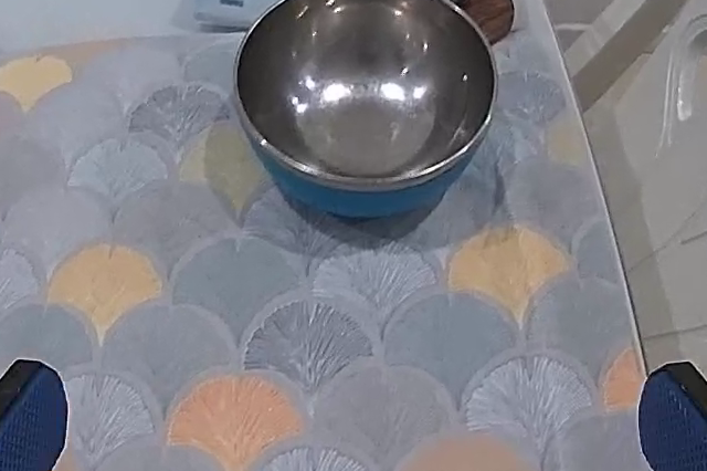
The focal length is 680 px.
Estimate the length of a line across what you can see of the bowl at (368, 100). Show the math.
True size ≈ 11.5 cm
Edge pixels: (235, 100), (494, 100)
Apparent size = 494 - 235 = 259 px
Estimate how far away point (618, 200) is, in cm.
42.2
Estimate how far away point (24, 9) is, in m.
0.436
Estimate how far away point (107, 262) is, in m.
0.316
